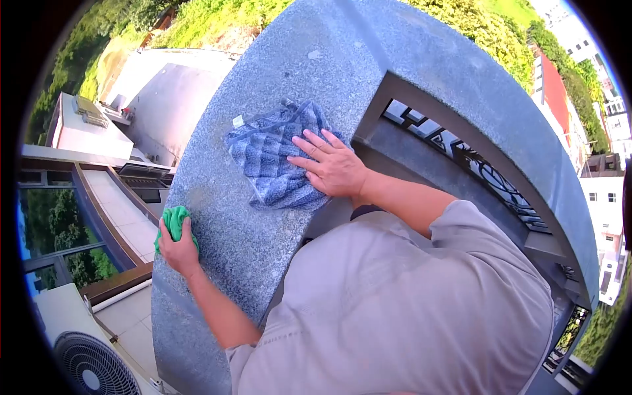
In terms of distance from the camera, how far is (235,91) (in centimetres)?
44.3

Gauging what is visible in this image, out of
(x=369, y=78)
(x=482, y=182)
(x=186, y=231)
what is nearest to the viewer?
(x=186, y=231)

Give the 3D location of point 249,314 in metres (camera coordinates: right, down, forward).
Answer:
(-0.216, 0.298, 0.472)

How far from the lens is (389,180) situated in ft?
1.306

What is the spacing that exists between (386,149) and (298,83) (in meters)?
0.853

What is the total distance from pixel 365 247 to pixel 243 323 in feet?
1.103

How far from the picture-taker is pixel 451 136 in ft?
3.376

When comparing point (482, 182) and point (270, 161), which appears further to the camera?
point (482, 182)

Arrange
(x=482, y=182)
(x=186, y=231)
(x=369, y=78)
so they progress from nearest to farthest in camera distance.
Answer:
(x=186, y=231)
(x=369, y=78)
(x=482, y=182)

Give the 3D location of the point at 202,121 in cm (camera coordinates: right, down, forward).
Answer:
(-34.4, -23.3, 44.5)

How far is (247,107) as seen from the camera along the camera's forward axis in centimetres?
44.6

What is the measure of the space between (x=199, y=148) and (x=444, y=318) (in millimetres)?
598

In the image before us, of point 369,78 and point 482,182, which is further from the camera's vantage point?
point 482,182

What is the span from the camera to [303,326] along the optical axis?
0.225 m

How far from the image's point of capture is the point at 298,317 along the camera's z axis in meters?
0.250

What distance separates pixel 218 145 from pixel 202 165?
0.228 feet

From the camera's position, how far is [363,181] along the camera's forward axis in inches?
16.19

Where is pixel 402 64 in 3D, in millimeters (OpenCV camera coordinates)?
(208, -396, 438)

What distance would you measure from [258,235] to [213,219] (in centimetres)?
13.0

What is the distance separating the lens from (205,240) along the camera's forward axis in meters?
0.459

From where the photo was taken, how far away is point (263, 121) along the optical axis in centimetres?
44.0

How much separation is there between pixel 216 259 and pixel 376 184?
43.7cm

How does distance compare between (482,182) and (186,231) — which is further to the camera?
(482,182)
